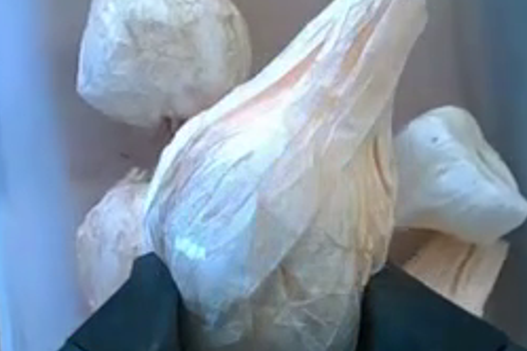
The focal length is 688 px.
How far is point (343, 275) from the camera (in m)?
0.093
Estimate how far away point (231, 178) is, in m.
0.096
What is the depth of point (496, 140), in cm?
18.4
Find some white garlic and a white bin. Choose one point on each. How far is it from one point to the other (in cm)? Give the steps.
White garlic: pixel (273, 199), depth ≈ 9.3 cm
White bin: pixel (523, 19), depth ≈ 17.4 cm
Difference in the image plane ≈ 8.2 cm
Depth difference = 17.4 − 9.3 = 8.1 cm
Total distance = √(difference in the image plane² + depth difference²) = √(8.2² + 8.1²) = 11.5 cm
